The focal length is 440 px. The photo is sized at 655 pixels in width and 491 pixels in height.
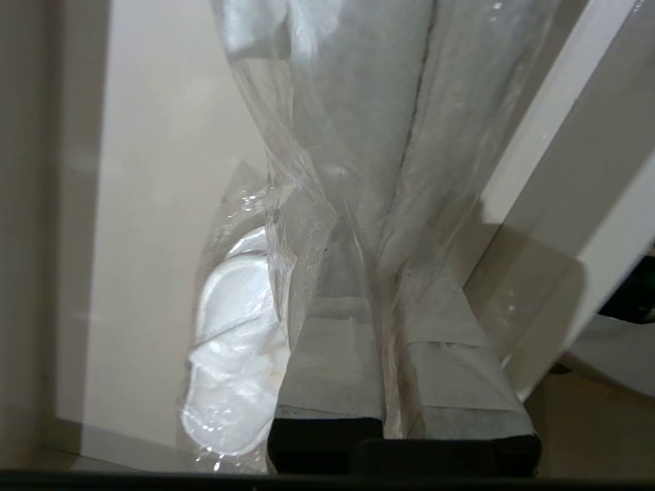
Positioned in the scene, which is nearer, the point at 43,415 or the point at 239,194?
the point at 239,194

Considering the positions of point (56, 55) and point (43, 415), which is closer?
point (56, 55)

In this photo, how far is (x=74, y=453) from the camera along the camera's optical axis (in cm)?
53.8

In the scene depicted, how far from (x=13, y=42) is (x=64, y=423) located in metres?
0.422

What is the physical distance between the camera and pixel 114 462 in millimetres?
541

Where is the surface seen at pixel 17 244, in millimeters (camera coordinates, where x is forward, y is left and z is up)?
(338, 233, 1)

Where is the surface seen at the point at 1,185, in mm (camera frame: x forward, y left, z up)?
(297, 215, 39)

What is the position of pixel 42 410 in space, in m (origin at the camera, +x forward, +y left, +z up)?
(0.498, 0.318, -0.184)

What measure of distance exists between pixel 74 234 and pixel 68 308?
8.6cm

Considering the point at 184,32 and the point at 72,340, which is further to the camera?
the point at 72,340

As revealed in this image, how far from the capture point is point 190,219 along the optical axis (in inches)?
14.91

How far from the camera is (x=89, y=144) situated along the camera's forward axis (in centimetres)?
35.3

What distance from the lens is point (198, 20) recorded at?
30.7 centimetres

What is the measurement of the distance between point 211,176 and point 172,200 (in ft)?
0.136

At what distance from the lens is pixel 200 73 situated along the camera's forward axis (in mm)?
323

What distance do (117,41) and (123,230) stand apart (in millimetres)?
151

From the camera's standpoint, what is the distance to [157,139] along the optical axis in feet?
1.141

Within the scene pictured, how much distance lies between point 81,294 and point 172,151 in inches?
6.98

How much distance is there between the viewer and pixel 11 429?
0.437 metres

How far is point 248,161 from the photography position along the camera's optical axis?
35.2cm

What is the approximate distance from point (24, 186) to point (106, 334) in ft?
0.585
